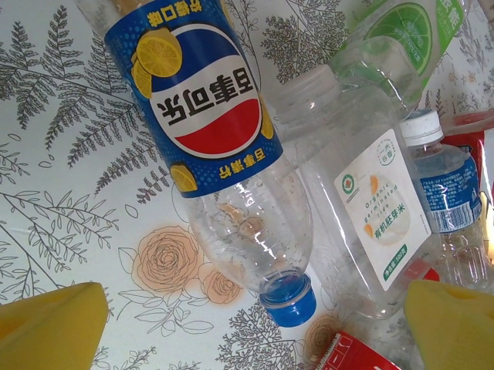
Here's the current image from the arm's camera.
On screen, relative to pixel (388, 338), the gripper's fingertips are higher.
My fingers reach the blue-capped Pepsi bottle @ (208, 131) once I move 1 inch to the left, 1 inch up and 2 inches forward.
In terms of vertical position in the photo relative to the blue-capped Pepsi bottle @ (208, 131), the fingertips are further down.
